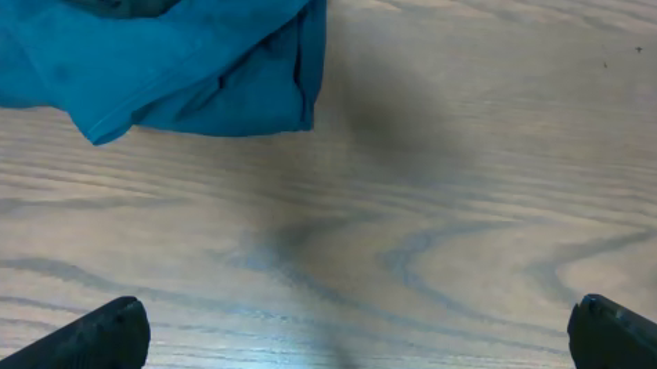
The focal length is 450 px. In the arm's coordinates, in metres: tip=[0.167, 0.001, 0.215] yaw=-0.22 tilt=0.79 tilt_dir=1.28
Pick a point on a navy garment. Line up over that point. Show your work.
Navy garment: pixel (165, 64)
Spot straight below the gripper: (332, 317)
Error right in the image ≈ -0.108 m
Error up in the image ≈ 0.143 m
Image right, in the arm's axes = (cos(yaw), sin(yaw)) = (cos(-0.22), sin(-0.22)) = (0.976, -0.218)
Image up, in the arm's axes = (-sin(yaw), cos(yaw)) = (0.218, 0.976)
Move = error right × image right + error up × image up = -0.108 × (0.976, -0.218) + 0.143 × (0.218, 0.976) = (-0.074, 0.163) m
Target = tip + move = (0.167, 0.001) + (-0.074, 0.163) = (0.093, 0.164) m
Length of the move = √((-0.074)² + 0.163²) = 0.179 m
Lined up already (within 0.02 m)? 0.179 ≥ 0.02, so no
